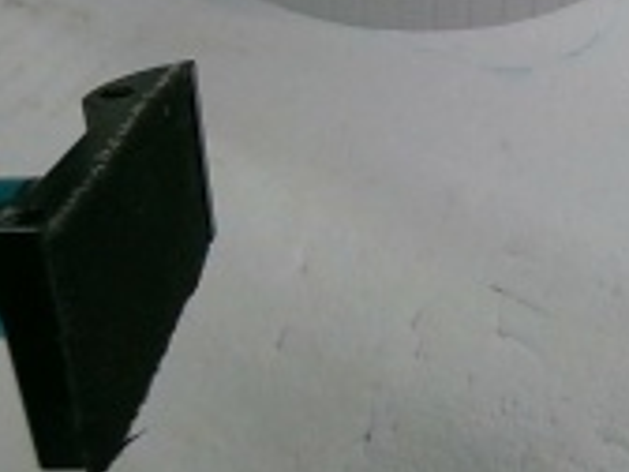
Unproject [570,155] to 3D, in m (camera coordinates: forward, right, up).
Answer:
(0.197, 0.065, 0.020)

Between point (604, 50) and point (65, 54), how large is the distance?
152 millimetres

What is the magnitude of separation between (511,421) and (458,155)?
7.0 centimetres

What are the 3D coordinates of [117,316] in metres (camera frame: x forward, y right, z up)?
(0.089, -0.020, -0.008)

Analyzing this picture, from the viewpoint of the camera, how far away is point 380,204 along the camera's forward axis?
7.65 inches

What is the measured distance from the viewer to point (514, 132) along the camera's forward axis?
8.02 inches

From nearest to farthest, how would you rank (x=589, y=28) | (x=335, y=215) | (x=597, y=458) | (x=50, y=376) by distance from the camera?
1. (x=50, y=376)
2. (x=597, y=458)
3. (x=335, y=215)
4. (x=589, y=28)

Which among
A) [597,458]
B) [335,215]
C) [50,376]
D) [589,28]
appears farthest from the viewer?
[589,28]

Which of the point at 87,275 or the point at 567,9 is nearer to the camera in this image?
the point at 87,275

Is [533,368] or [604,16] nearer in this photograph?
[533,368]

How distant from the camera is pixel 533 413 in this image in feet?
0.524

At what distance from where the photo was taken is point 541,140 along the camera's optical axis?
201mm

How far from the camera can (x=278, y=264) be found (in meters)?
0.187

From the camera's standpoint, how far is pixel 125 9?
0.247 metres

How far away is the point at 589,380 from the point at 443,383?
0.030 meters

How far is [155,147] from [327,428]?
0.273ft

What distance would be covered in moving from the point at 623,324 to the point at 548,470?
37mm

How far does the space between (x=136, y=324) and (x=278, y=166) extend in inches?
4.49

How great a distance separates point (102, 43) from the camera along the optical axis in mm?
238

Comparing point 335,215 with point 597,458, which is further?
point 335,215

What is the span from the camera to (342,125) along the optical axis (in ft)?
0.690

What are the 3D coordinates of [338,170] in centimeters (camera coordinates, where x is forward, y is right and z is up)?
(20.1, 0.7, 1.6)

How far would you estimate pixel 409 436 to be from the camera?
6.31 inches
